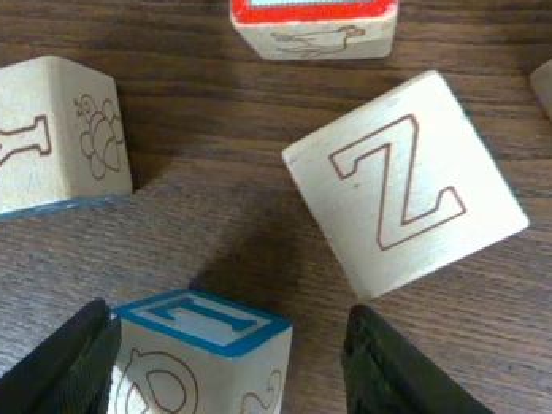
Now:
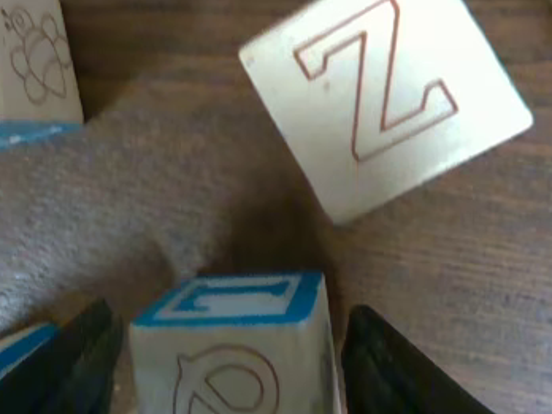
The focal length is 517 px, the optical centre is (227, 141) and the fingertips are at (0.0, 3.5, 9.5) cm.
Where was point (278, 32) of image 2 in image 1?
[316, 138]
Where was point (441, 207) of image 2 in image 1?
[450, 281]
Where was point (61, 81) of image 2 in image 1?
[116, 157]
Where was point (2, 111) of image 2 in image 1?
[73, 189]
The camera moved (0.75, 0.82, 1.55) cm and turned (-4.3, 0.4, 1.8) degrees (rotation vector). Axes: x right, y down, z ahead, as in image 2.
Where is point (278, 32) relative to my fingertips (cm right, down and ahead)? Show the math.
Match in image 1: (316, 138)
Lens distortion: small
With the camera's turn undone = (316, 138) rotated by (4.3, -0.4, -1.8) degrees = (312, 96)
Disparity in y = 96 − 32 = 64 px
Pixels from centre = 96 − 141 = -45 px
Depth = (focal length × move down − pixels from centre × move ahead) / disparity = (517 × 0.82 − (-45) × 1.55) / 64 = (423.94 − (-69.75)) / 64 = 493.69 / 64 = 7.7 cm
Right of the camera = (x − centre x) × depth / focal length = (278 − 227) × 7.7 / 517 = 0.8 cm
Down from the camera = (y − centre y) × depth / focal length = (32 − 141) × 7.7 / 517 = -1.6 cm
Offset = (right, down, depth) − fingertips = (0.8, -1.6, 7.7) − (0.0, 3.5, 9.5) = (0.8, -5.1, -1.8) cm
Would the fingertips close on that exact spot? no
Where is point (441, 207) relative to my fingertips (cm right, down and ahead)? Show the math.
Match in image 1: (450, 281)
Lens distortion: small
With the camera's turn undone = (450, 281) rotated by (4.3, -0.4, -1.8) degrees = (446, 233)
Disparity in y = 233 − 207 = 26 px
Pixels from centre = 233 − 141 = 92 px
Depth = (focal length × move down − pixels from centre × move ahead) / disparity = (517 × 0.82 − 92 × 1.55) / 26 = (423.94 − 142.6) / 26 = 281.34 / 26 = 10.8 cm
Right of the camera = (x − centre x) × depth / focal length = (441 − 227) × 10.8 / 517 = 4.5 cm
Down from the camera = (y − centre y) × depth / focal length = (207 − 141) × 10.8 / 517 = 1.4 cm
Offset = (right, down, depth) − fingertips = (4.5, 1.4, 10.8) − (0.0, 3.5, 9.5) = (4.5, -2.1, 1.3) cm
Would the fingertips close on that exact spot? no
